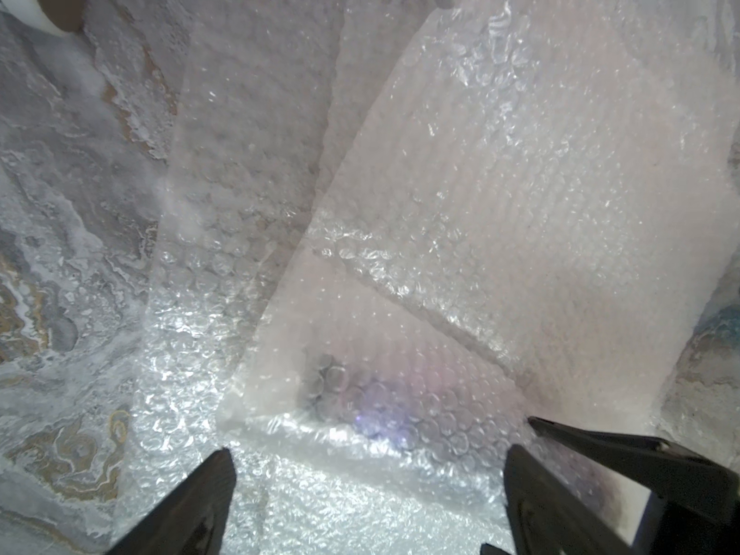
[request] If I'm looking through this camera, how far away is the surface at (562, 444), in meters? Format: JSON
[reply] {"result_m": 0.182}
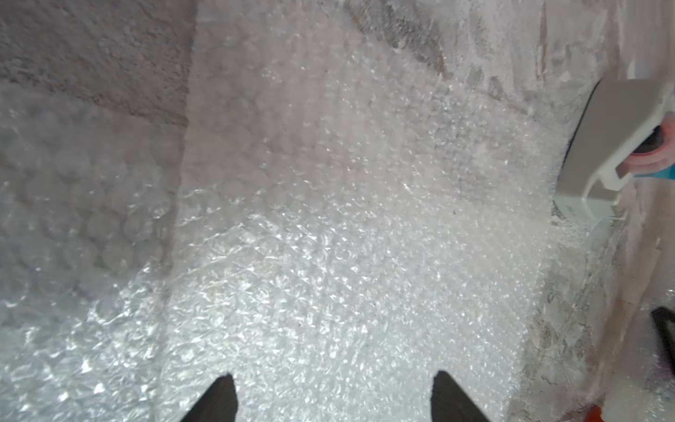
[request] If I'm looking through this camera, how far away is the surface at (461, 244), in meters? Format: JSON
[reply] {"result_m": 0.225}
